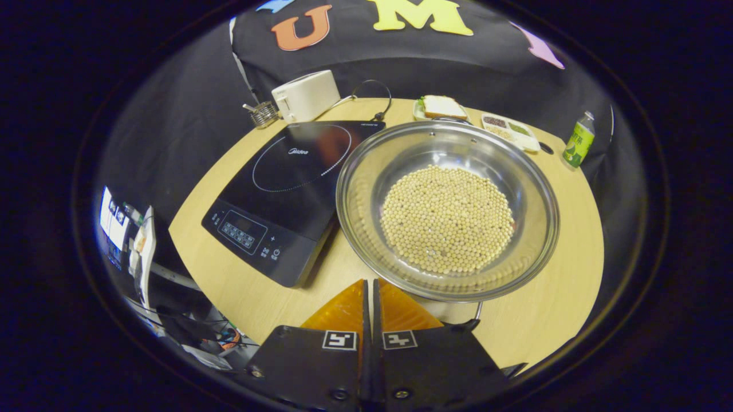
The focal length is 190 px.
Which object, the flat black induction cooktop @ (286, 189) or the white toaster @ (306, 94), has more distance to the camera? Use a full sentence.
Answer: Of the flat black induction cooktop @ (286, 189) and the white toaster @ (306, 94), the one sitting further away is the white toaster.
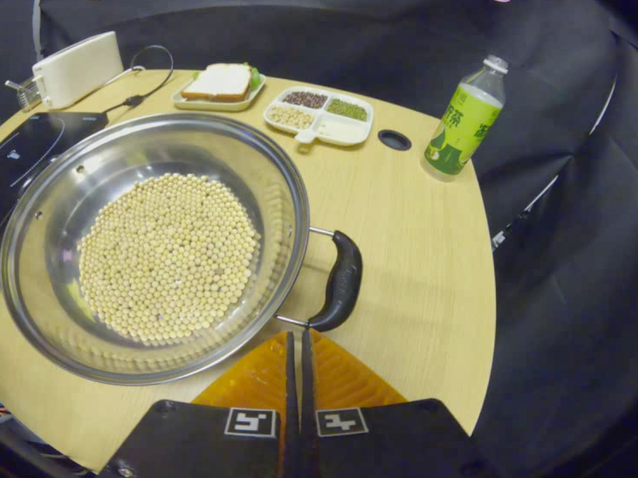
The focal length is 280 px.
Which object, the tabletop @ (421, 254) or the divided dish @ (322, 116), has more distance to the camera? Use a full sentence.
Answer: Of the tabletop @ (421, 254) and the divided dish @ (322, 116), the one sitting further away is the divided dish.
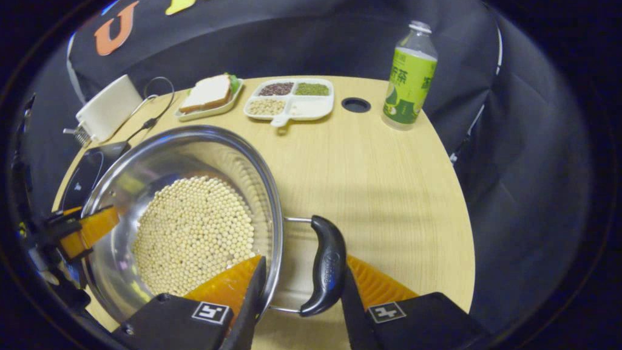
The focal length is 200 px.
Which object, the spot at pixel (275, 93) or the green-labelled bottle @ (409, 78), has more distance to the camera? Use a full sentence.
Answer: Of the spot at pixel (275, 93) and the green-labelled bottle @ (409, 78), the one sitting further away is the spot at pixel (275, 93).
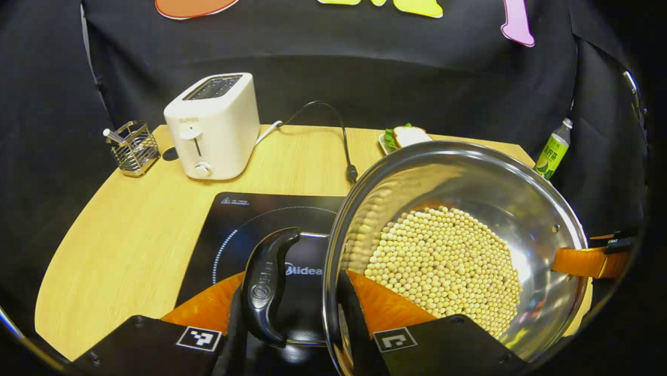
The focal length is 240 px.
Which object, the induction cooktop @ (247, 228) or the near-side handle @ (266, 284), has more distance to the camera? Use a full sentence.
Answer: Of the induction cooktop @ (247, 228) and the near-side handle @ (266, 284), the one sitting further away is the induction cooktop.
